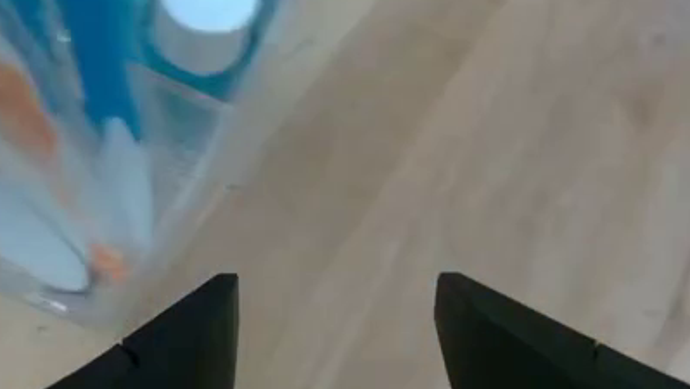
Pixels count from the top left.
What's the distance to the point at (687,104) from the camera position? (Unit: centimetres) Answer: 29.5 cm.
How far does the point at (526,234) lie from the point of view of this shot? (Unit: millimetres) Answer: 246 mm.
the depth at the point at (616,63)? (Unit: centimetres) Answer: 28.6 cm.
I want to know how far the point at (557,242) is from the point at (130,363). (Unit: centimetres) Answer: 21.7 cm.
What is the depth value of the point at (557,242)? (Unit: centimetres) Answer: 25.0 cm.
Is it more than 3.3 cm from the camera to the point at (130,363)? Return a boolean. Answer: True
